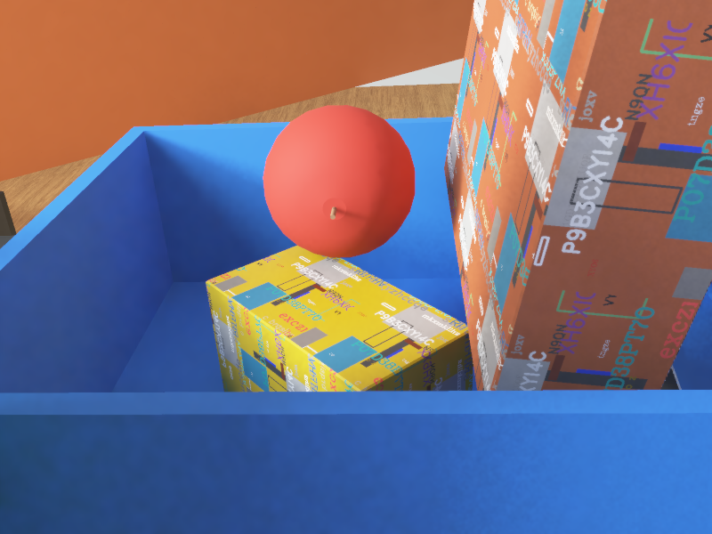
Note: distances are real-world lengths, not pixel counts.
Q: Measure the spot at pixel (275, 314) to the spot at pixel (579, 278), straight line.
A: 15.7 centimeters
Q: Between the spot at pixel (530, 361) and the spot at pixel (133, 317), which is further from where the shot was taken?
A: the spot at pixel (133, 317)
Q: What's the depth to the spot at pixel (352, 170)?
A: 34.4 centimeters
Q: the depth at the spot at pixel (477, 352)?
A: 29.4 centimeters
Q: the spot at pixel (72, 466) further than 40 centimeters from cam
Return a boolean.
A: false
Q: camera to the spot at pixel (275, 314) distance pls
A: 33.8 centimeters
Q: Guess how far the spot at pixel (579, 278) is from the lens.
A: 22.9 centimeters
